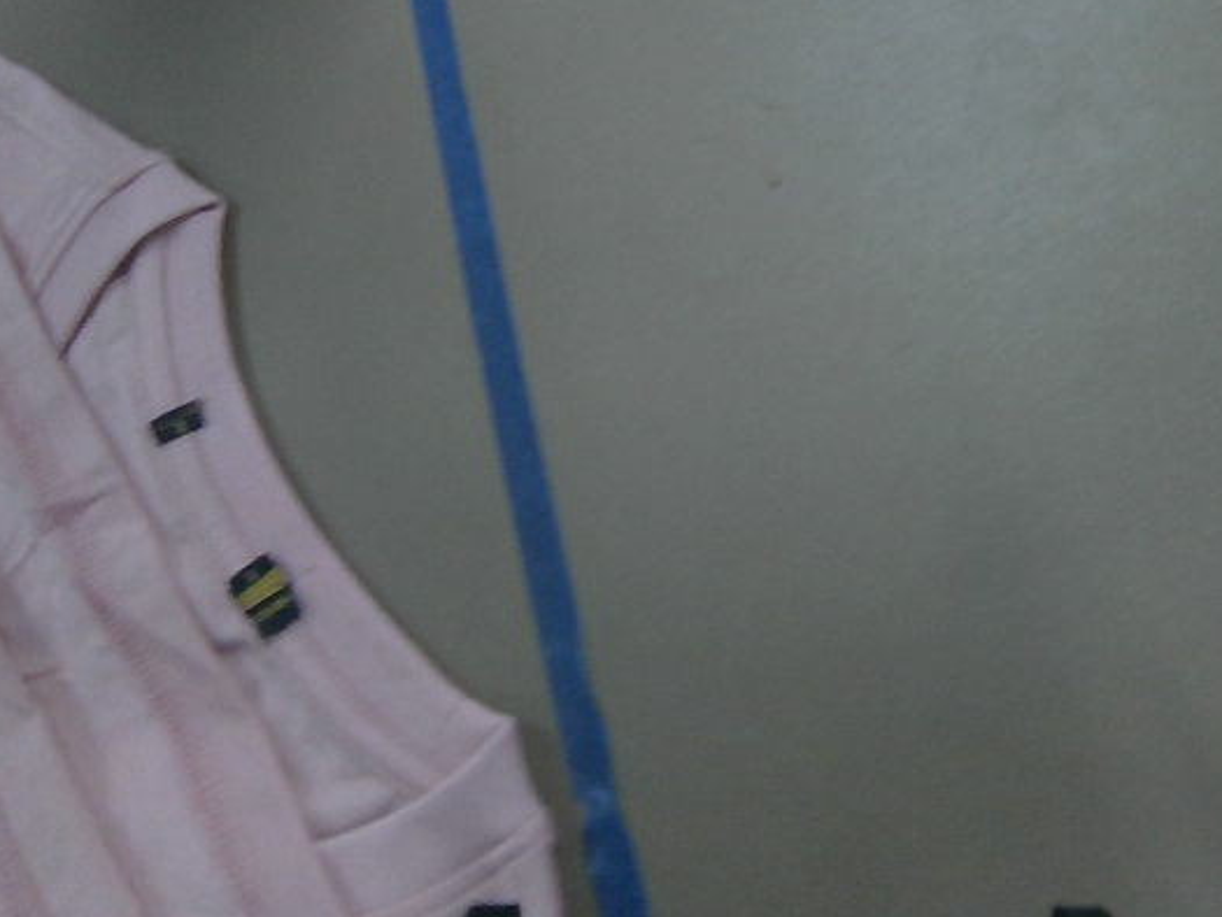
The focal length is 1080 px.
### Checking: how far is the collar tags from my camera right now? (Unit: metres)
The collar tags sits about 0.244 metres away.

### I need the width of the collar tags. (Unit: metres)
0.013 metres wide.

